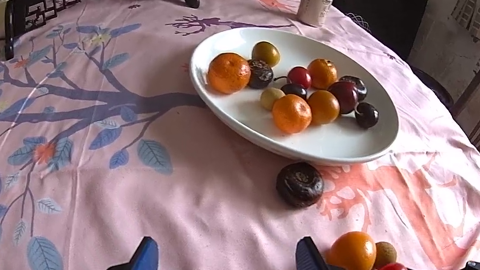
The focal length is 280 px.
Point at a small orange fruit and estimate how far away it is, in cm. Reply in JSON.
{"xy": [291, 111], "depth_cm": 24.6}
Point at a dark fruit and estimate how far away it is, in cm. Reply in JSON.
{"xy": [298, 184], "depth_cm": 21.7}
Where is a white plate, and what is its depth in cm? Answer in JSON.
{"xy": [341, 142], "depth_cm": 27.3}
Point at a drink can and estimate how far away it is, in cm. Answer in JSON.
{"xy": [316, 1], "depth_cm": 46.5}
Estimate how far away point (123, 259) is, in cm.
17.5
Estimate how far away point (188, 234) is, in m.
0.196
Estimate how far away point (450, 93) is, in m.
1.139
